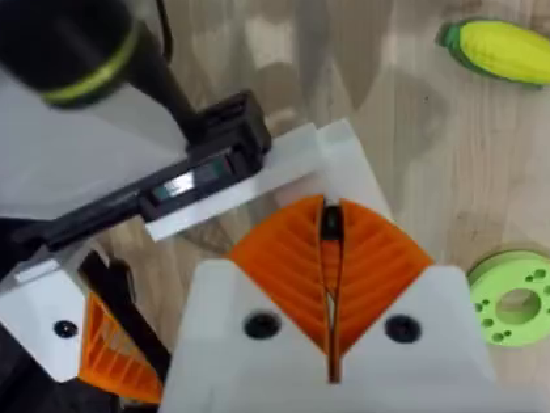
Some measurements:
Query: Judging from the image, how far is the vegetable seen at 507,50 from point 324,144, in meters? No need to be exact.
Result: Around 0.19m, point to point.
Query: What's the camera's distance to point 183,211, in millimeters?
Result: Depth: 180mm.
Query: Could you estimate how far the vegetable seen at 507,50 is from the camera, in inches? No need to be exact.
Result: 12in or so.
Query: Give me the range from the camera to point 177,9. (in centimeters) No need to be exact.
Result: 33cm.
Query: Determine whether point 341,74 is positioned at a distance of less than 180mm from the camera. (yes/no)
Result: no
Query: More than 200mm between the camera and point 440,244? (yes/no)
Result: yes
